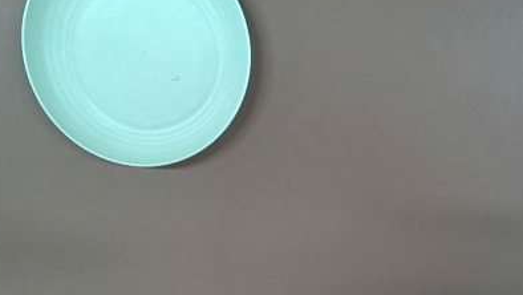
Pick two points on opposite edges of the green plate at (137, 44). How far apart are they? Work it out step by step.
Real size ≈ 22.6 cm
Opposite edges: (23, 46), (250, 46)
Size in pixels = 250 − 23 = 227 px
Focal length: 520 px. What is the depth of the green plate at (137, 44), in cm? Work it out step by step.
Distance = focal length × real size / size in pixels = 520 × 22.6 / 227 = 51.8 cm
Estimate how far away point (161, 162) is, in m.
0.54
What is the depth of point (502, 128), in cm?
54.6
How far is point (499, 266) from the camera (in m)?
0.58
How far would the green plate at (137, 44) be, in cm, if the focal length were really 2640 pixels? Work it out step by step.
Distance = focal length × real size / size in pixels = 2640 × 22.6 / 227 = 262.8 cm
